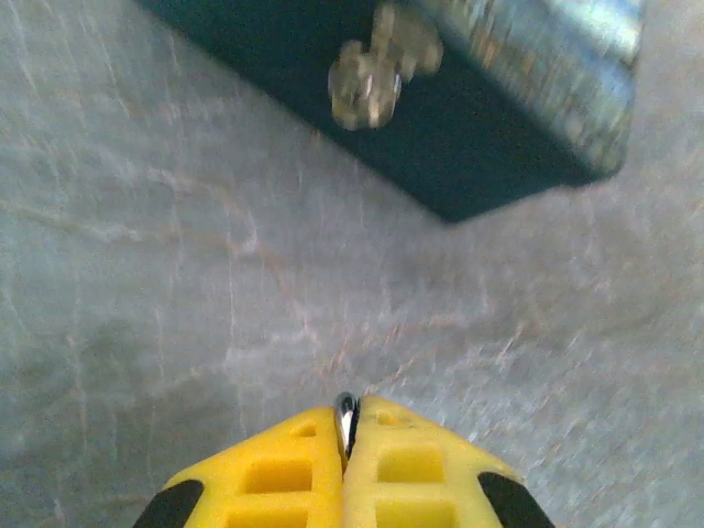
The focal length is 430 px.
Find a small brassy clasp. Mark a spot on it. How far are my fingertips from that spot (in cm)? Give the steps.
Where the fingertips would meet: pixel (352, 425), depth ≈ 9.4 cm
Small brassy clasp: pixel (365, 79), depth ≈ 13.2 cm
Forward = object depth - fingertip depth = 13.2 - 9.4 = 3.8 cm
Right of the fingertips ≈ 0.5 cm
Down from the fingertips ≈ -9.1 cm
Straight-line distance = √(forward² + right² + down²) = √(3.8² + 0.5² + (-9.1)²) = 9.9 cm
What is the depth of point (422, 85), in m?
0.13
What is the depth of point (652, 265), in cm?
29.4
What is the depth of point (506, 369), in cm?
20.6
